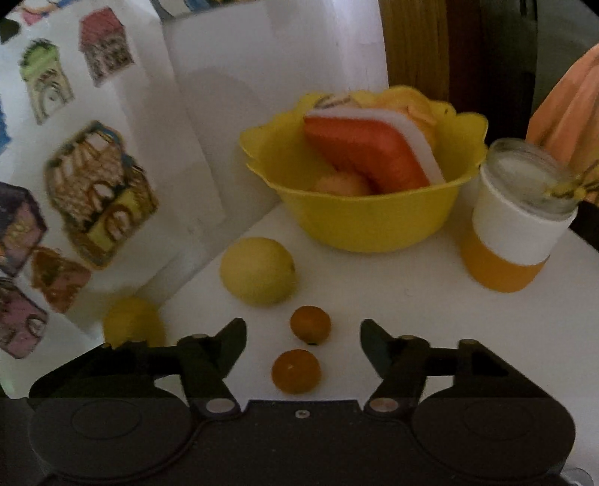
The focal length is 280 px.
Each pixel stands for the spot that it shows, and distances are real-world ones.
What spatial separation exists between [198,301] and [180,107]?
0.179 metres

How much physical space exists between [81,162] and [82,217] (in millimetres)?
42

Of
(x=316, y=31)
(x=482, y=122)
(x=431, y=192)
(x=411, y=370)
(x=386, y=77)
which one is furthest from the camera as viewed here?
(x=386, y=77)

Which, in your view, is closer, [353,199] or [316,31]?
[353,199]

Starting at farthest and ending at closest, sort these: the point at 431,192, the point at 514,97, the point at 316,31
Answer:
the point at 514,97 > the point at 316,31 > the point at 431,192

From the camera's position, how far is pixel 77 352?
0.187 metres

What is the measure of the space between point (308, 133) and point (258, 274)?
159 millimetres

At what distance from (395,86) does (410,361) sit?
1.038 feet

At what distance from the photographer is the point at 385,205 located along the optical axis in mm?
162

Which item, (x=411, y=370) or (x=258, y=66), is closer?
(x=411, y=370)

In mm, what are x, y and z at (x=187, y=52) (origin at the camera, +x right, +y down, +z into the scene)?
(-96, -171, 170)

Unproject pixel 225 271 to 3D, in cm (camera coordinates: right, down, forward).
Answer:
(-6.2, 1.1, 22.0)

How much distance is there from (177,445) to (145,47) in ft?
0.797

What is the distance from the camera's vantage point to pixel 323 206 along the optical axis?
0.180m

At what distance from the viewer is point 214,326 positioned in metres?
0.233

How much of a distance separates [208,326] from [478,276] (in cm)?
23.8

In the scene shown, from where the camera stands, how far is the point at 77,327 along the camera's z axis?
18.1 centimetres

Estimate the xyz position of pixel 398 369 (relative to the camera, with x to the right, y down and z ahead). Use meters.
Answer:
(0.028, 0.033, 0.074)

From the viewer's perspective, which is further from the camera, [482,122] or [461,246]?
[461,246]

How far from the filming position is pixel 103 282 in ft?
0.637

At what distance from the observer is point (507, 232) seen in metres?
0.153

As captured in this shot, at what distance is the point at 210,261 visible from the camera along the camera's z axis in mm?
286

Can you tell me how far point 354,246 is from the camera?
0.231 meters
